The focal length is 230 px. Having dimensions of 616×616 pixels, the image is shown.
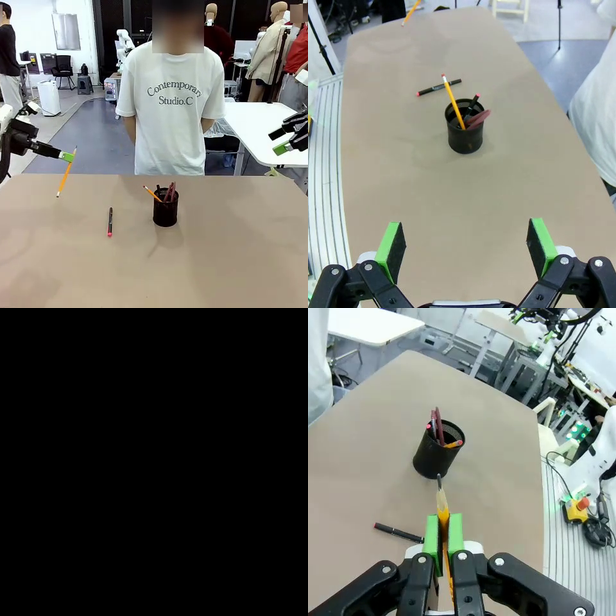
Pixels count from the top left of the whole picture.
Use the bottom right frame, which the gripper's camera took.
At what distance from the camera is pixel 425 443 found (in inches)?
17.49

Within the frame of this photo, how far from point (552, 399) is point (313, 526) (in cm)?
134.4

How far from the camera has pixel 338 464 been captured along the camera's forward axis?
418mm

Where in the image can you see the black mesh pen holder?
[437, 451]

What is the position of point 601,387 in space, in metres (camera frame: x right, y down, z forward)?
(1.534, -0.812, 2.144)

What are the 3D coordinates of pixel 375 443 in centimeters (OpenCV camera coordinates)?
(-19.1, -4.1, 49.3)

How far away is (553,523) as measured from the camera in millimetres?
768

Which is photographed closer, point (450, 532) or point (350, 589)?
point (350, 589)

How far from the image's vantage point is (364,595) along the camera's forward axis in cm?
8.3

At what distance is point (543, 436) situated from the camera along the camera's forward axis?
129.0cm

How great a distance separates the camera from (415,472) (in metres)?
0.488

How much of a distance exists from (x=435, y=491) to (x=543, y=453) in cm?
83.5

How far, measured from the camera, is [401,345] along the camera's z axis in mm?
3133

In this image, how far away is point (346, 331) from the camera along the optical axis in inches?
32.41

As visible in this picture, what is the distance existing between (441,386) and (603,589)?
3.109ft

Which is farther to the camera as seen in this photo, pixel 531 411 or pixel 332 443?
pixel 531 411

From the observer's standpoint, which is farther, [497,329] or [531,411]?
[497,329]

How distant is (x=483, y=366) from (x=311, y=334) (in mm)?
2596
